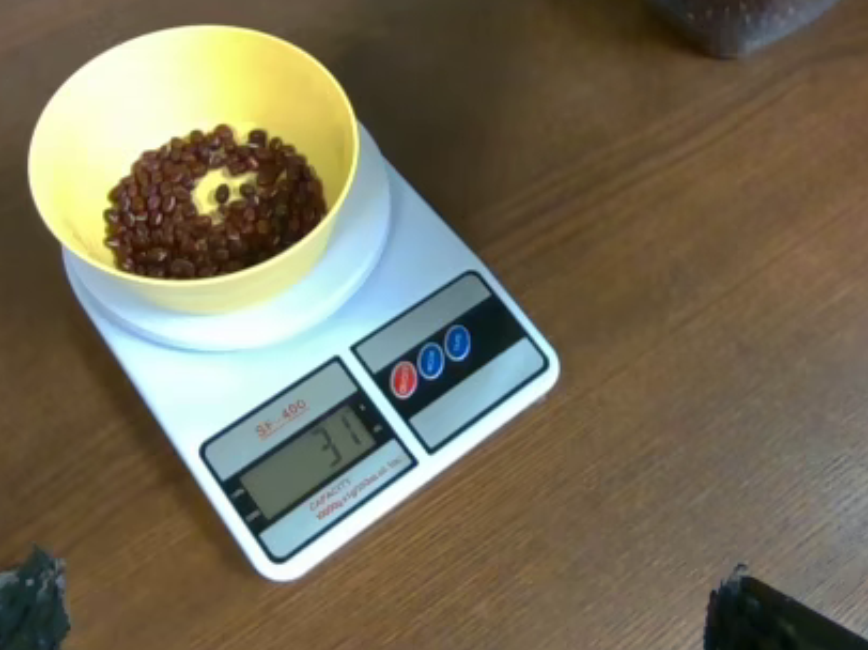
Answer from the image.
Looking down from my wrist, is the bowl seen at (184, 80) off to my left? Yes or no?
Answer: yes
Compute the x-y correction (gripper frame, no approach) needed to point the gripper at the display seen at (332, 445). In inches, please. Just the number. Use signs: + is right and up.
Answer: (-1.0, -3.2)
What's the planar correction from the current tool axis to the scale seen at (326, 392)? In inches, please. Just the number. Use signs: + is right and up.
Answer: (-1.1, -2.5)
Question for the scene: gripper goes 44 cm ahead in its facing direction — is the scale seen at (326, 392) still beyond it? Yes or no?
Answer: no
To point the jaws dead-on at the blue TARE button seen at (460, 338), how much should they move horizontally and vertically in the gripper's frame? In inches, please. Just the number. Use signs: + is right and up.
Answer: (1.1, -2.0)
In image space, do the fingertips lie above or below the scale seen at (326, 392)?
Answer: below
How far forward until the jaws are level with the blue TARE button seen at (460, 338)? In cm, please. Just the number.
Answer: 20.3
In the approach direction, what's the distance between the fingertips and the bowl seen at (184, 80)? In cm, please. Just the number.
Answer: 24.2
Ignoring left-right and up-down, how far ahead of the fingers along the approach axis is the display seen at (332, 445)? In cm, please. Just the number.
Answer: 16.6
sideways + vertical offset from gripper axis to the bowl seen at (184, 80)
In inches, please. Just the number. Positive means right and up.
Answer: (-3.5, 2.0)
